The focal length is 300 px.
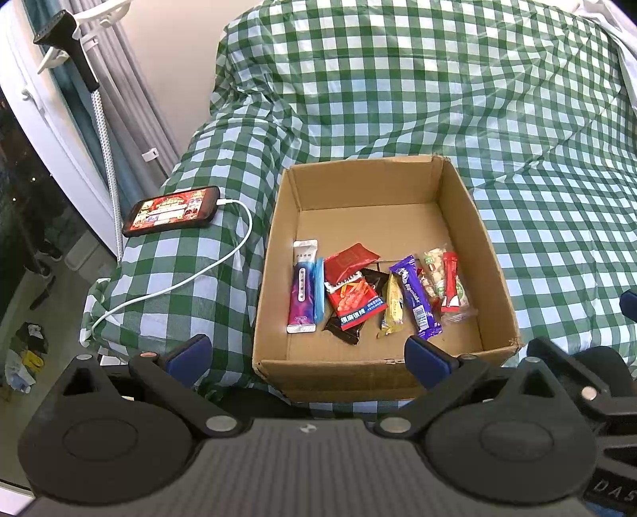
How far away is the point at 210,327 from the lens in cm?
33.6

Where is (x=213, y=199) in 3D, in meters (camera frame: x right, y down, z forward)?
(-0.137, -0.095, 0.401)

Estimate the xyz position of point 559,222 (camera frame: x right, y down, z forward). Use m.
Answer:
(0.517, -0.089, 0.447)

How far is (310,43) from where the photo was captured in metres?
0.563

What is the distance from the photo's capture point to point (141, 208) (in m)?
0.416

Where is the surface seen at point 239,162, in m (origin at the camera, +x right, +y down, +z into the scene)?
(-0.128, -0.187, 0.506)

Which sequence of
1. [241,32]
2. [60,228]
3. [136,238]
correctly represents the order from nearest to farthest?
1. [136,238]
2. [241,32]
3. [60,228]

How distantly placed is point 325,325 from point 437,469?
35.7 centimetres

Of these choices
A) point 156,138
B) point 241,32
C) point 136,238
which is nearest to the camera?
point 136,238

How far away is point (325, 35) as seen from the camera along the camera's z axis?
0.546 m

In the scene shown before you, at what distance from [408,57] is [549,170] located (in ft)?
1.468

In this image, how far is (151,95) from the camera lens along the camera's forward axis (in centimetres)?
81.3

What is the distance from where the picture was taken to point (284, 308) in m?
0.400

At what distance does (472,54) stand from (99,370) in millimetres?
839

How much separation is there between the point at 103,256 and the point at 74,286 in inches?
22.10

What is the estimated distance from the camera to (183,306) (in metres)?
0.325

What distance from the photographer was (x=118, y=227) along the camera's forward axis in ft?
2.313

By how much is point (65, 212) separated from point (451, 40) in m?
2.078

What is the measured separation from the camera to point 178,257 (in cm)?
35.9

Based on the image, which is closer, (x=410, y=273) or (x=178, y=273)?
(x=178, y=273)

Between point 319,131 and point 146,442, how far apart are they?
748 millimetres

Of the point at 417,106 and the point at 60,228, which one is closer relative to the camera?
the point at 417,106

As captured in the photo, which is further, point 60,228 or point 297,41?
point 60,228
